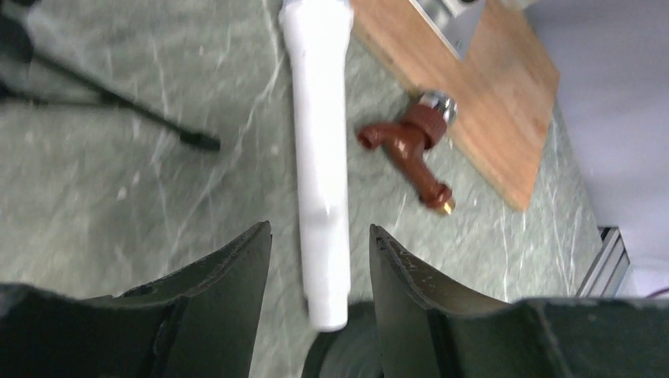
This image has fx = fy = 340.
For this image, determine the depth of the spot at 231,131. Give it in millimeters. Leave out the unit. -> 215
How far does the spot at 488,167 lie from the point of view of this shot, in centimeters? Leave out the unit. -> 34.8
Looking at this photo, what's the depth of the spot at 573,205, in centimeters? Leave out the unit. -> 48.0
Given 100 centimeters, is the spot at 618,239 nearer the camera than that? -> yes
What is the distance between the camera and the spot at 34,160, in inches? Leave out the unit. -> 6.3
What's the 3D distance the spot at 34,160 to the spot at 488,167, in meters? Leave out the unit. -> 0.355
